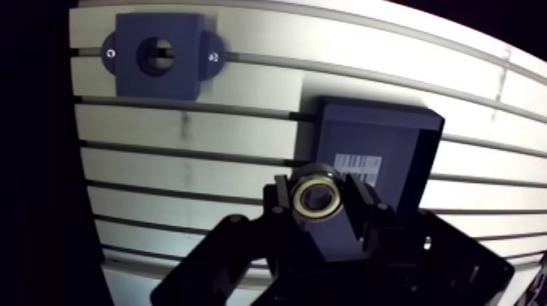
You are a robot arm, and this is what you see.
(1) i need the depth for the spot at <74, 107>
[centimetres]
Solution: roughly 28.6cm
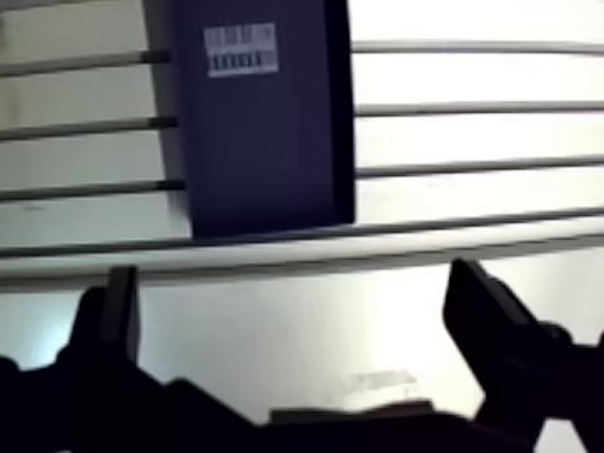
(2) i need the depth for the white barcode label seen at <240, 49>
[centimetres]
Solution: roughly 44.3cm
